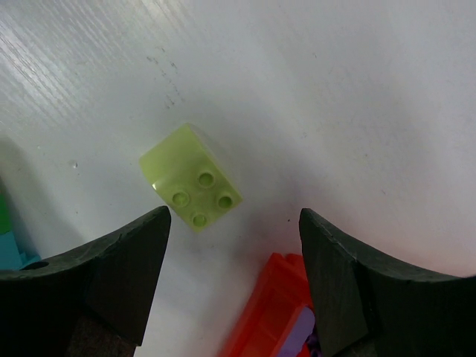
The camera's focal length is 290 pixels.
Tell the distance of the fingers tips to the green lego at (179, 167).
Options: 4 centimeters | 2 centimeters | 7 centimeters
-> 4 centimeters
